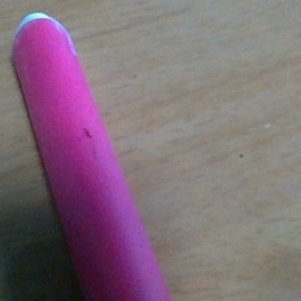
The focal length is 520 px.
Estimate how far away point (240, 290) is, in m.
0.11
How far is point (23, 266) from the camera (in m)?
0.11
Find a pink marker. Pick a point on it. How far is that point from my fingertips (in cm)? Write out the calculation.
Where the fingertips would meet: pixel (171, 246), depth: about 10.2 cm
Pink marker: pixel (103, 234), depth: about 9.7 cm
Ahead = object depth - fingertip depth = 9.7 - 10.2 = -0.5 cm
Right of the fingertips: about -1.3 cm
Down from the fingertips: about -0.3 cm
Total distance = sqrt(ahead^2 + right^2 + down^2) = sqrt((-0.5)^2 + (-1.3)^2 + (-0.3)^2) = 1.4 cm
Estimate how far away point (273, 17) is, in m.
0.15
